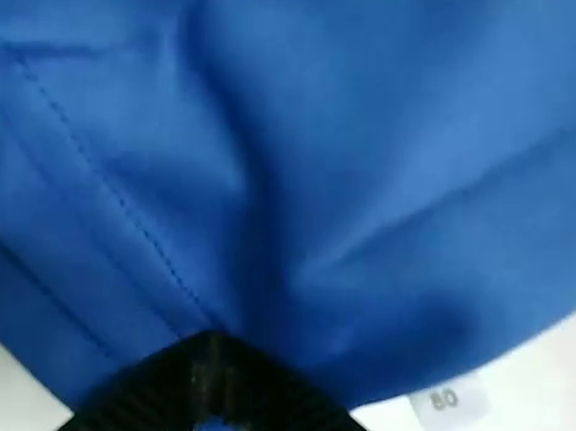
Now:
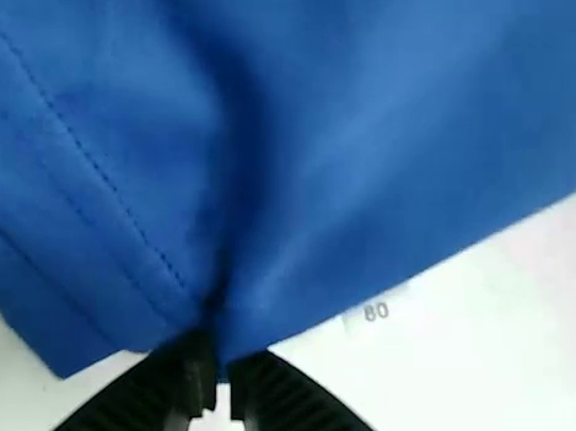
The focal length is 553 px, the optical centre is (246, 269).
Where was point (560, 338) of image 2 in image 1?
[565, 404]
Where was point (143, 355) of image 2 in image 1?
hidden
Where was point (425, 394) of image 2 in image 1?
out of view
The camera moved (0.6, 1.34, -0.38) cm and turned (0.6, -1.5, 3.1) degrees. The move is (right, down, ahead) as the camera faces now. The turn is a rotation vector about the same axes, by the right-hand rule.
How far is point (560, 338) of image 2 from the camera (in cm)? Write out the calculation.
Same point in image 1: (565, 404)
Lens distortion: small
With the camera's turn undone = (565, 404) rotated by (-0.6, 1.5, -3.1) degrees = (593, 394)
Disparity in y = 394 - 338 = 56 px
Pixels from centre = 394 - 269 = 125 px
Depth = (focal length * move down - pixels from centre * move ahead) / disparity = (553 * 1.34 - 125 * (-0.38)) / 56 = (741.02 - (-47.5)) / 56 = 788.52 / 56 = 14.1 cm
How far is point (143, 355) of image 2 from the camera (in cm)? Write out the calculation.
Same point in image 1: hidden, so can't triangulate
Depth by eye ≈ 13.4 cm
